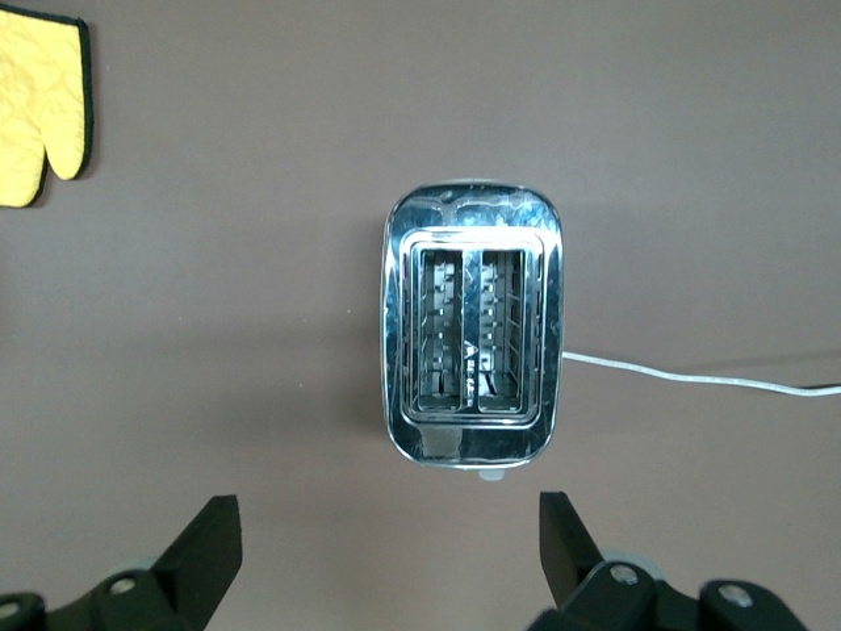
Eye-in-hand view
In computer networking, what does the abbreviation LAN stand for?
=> Local area network
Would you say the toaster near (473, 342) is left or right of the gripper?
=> Right
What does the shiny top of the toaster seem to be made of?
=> It seems to be made of polished metal.
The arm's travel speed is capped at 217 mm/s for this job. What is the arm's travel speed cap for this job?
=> The travel speed is capped at 217 mm/s.
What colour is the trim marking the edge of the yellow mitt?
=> Black
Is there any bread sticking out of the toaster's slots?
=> No, there is no bread sticking out of the slots.
